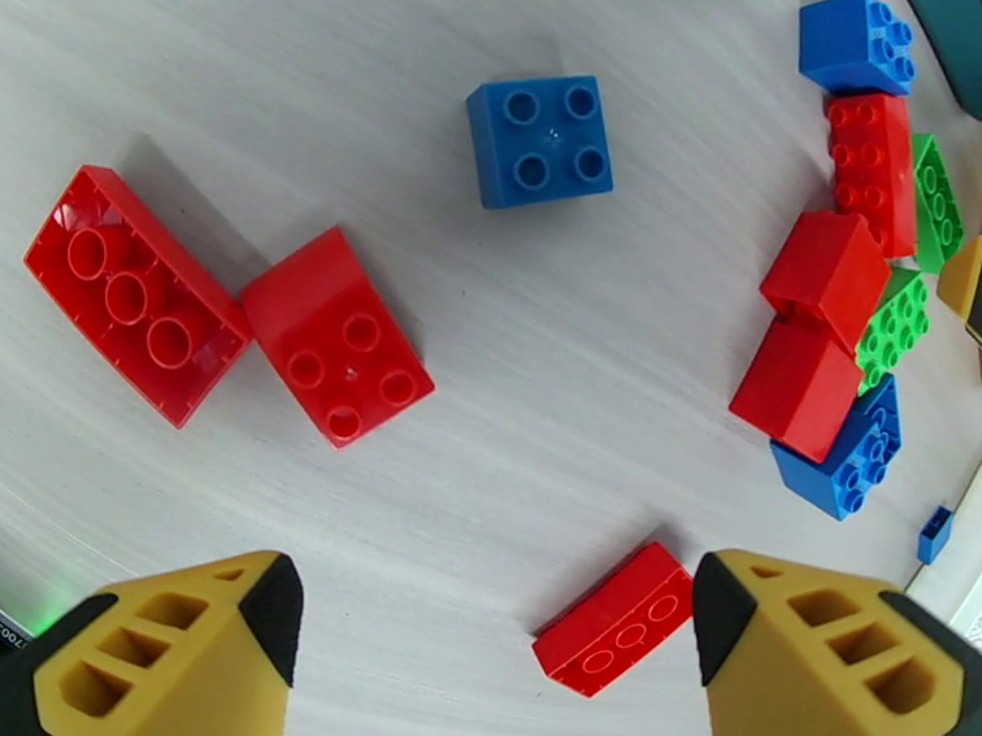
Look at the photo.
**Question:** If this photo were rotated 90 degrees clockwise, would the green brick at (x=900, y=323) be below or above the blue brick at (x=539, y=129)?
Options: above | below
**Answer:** below

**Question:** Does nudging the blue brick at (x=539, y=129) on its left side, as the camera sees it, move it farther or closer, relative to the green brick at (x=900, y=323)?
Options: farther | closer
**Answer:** closer

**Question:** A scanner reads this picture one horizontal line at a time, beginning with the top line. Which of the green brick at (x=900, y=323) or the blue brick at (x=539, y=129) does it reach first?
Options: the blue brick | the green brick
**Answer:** the blue brick

